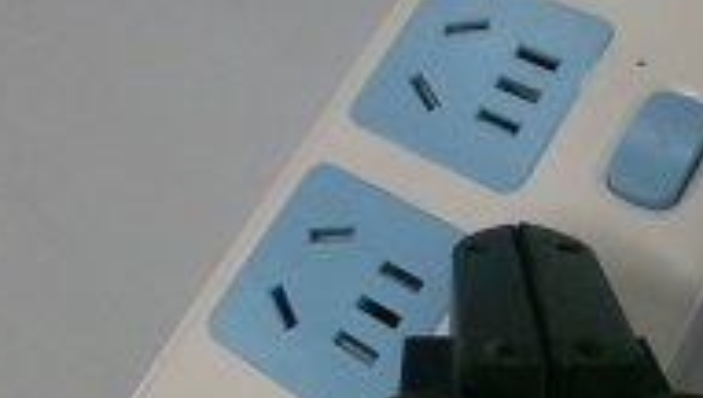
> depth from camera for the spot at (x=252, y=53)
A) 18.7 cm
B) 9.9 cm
A
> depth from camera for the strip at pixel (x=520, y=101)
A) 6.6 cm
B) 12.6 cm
B
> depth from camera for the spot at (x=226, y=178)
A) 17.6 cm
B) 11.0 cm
A
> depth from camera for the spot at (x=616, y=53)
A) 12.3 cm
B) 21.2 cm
A
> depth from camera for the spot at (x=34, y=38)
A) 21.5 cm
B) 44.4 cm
A
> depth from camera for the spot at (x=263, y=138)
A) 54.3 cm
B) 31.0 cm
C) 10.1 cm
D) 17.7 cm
D
